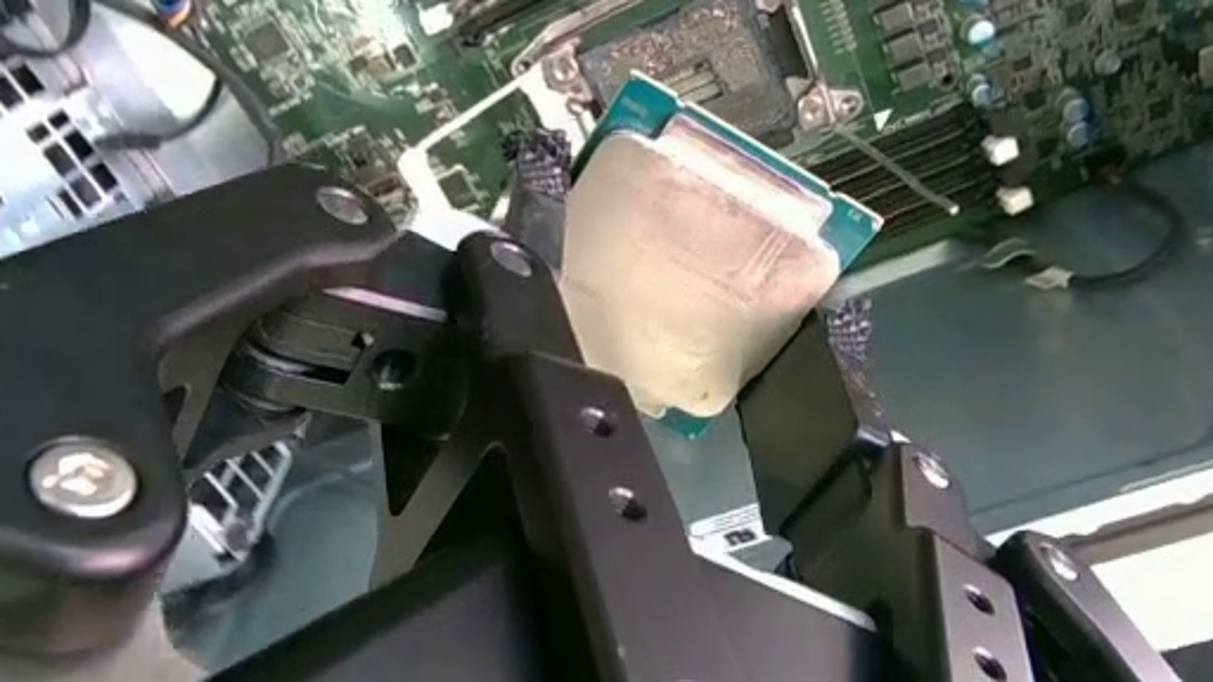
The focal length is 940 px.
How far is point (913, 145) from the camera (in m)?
0.32
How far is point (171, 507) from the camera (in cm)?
6.3
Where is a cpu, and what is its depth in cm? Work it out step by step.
Pixel: (692, 264)
Edge pixels: (568, 195), (792, 333)
Apparent size = sqrt((792 - 568)^2 + (333 - 195)^2) = 263 px
Physical size: about 4.2 cm
Depth = focal length * physical size / apparent size = 940 * 4.2 / 263 = 15.0 cm
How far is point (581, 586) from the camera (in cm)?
6.8
